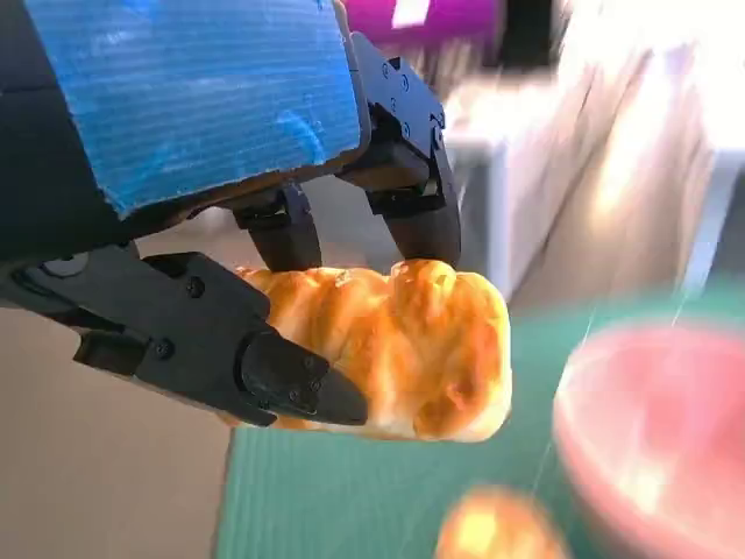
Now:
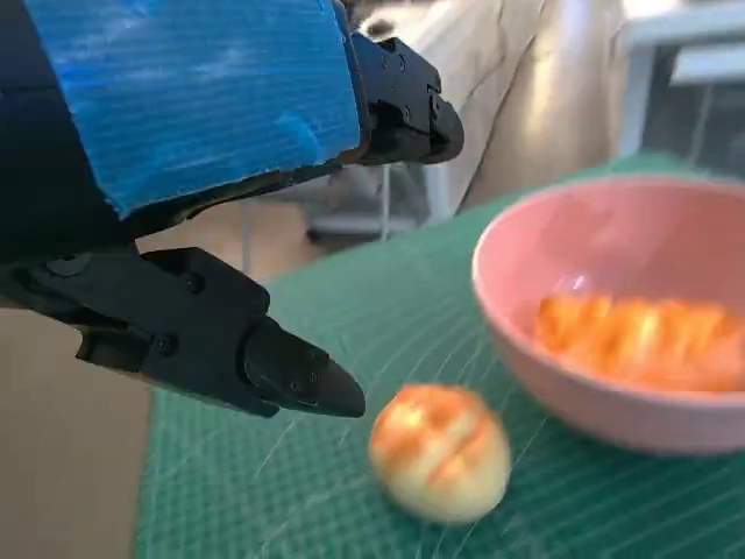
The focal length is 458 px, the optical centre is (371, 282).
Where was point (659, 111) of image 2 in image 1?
[737, 230]
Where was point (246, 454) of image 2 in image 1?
[311, 537]
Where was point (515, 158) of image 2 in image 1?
[579, 247]
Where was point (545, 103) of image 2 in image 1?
[615, 195]
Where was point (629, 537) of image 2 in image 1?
out of view
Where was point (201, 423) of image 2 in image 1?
[272, 495]
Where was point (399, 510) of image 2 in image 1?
out of view
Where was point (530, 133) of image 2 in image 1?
[597, 223]
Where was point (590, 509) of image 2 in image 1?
out of view
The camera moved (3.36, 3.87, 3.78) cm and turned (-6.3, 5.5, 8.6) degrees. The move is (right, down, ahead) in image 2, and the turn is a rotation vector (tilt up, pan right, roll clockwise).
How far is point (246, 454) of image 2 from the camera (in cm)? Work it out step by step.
Match in image 1: (311, 537)
Lens distortion: small
Without the rotation = (311, 537) rotated by (6.3, -5.5, -8.6) degrees = (304, 486)
Parallax in x = 304 - 246 = 58 px
Pixels from centre = 304 - 371 = -67 px
Depth = (focal length * move right - pixels from centre * move ahead) / parallax = (458 * 3.36 - (-67) * 3.78) / 58 = (1538.88 - (-253.26)) / 58 = 1792.14 / 58 = 30.9 cm
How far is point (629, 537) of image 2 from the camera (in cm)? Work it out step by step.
Match in image 1: out of view, so can't triangulate
Depth by eye ~ 22.4 cm
